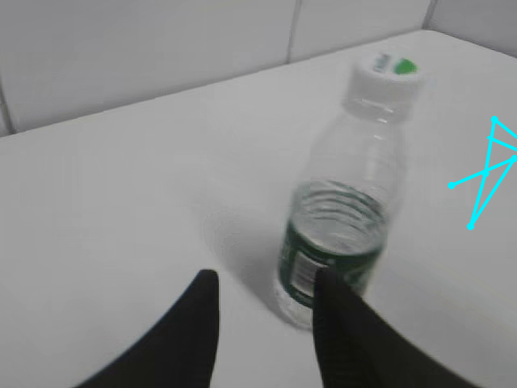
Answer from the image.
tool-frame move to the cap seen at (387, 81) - right by 50 millimetres, then up by 52 millimetres, then forward by 68 millimetres
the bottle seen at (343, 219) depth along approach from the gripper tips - 79 millimetres
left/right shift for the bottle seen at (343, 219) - right by 40 millimetres
